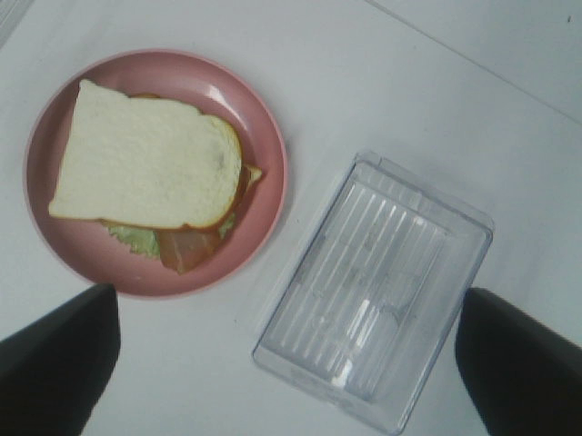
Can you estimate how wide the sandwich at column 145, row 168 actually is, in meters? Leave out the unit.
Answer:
0.133
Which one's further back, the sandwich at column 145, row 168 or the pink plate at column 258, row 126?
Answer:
pink plate
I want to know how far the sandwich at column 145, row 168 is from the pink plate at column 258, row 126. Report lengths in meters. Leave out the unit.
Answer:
0.105
